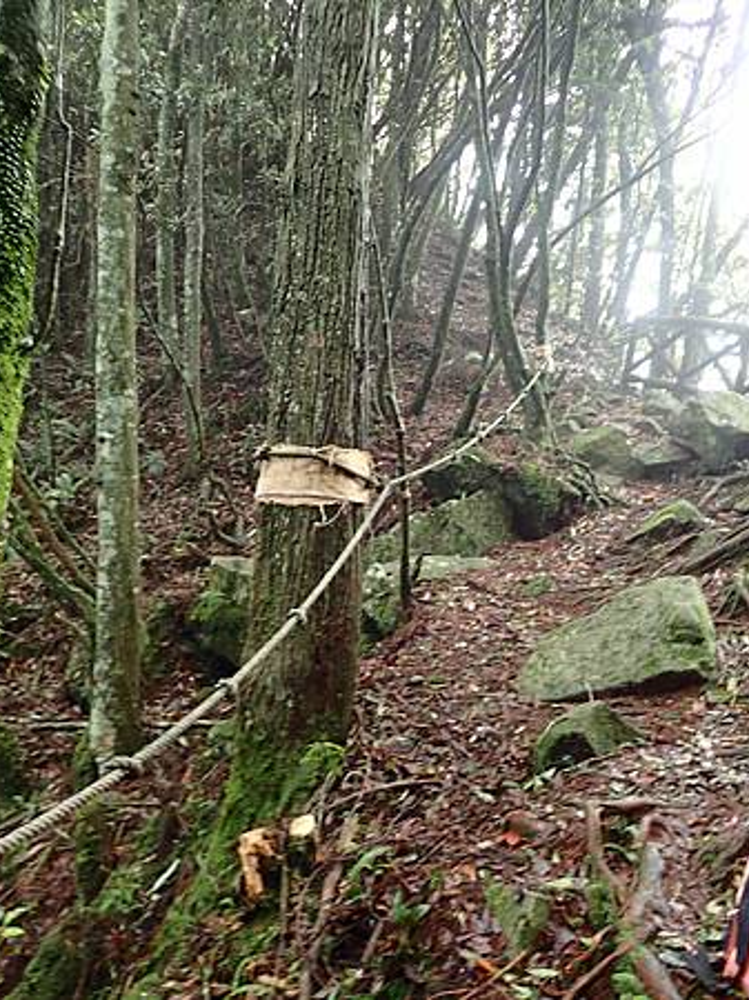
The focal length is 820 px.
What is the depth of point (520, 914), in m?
2.89
